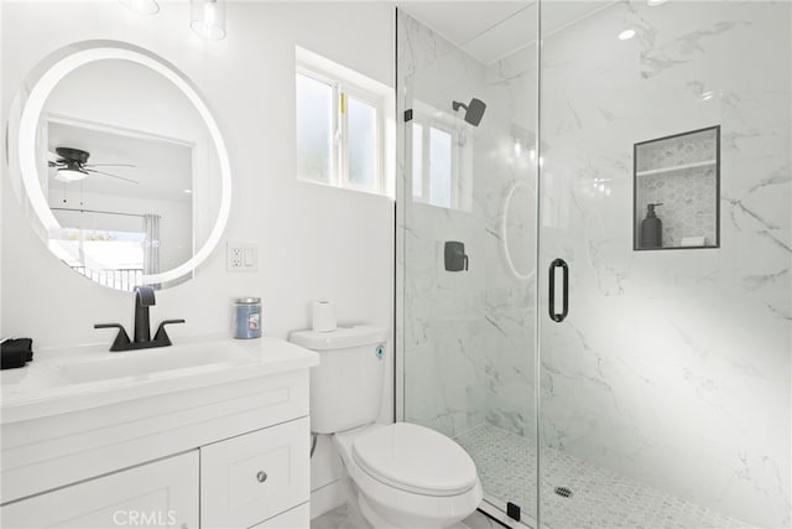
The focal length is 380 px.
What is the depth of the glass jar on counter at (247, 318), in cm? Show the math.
Edges: (247, 296), (247, 339)
Real span: about 14.6 cm
Span in pixels = 339 - 296 = 43 px
Depth = focal length * real span / span in pixels = 380 * 14.6 / 43 = 129.0 cm
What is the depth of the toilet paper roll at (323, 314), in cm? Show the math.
Edges: (323, 300), (323, 332)
Real span: about 12.7 cm
Span in pixels = 332 - 300 = 32 px
Depth = focal length * real span / span in pixels = 380 * 12.7 / 32 = 150.8 cm
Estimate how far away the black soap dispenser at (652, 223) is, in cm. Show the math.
Edges: (651, 203), (651, 248)
Real span: about 16.4 cm
Span in pixels = 248 - 203 = 45 px
Depth = focal length * real span / span in pixels = 380 * 16.4 / 45 = 138.5 cm
